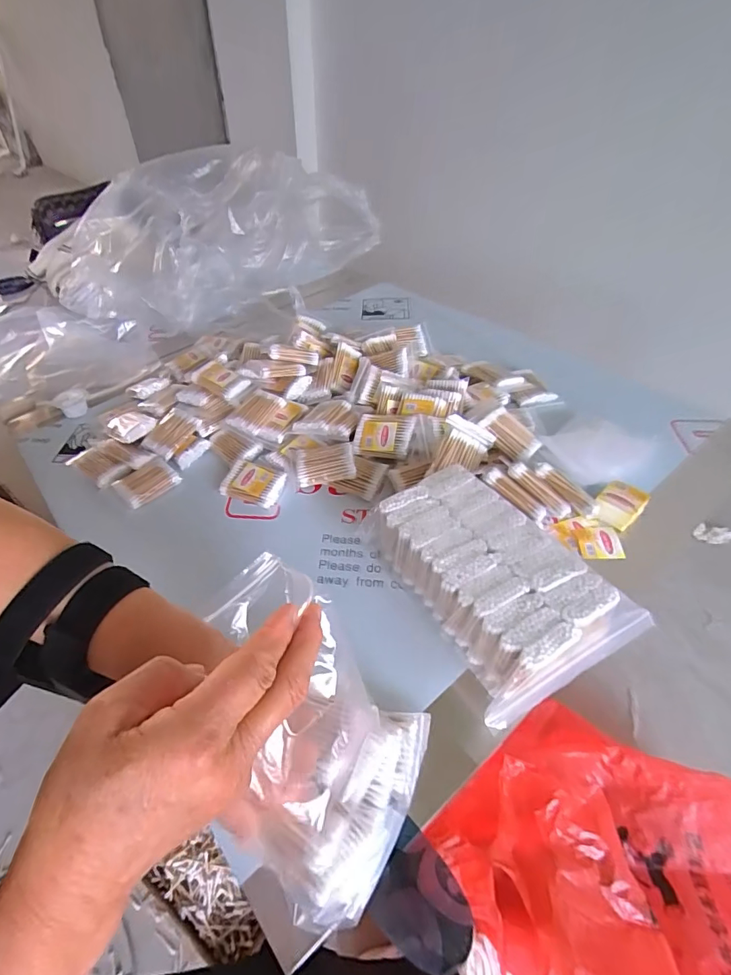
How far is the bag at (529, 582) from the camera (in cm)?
44.0
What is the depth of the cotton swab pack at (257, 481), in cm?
60.0
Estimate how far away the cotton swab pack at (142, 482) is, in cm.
62.2
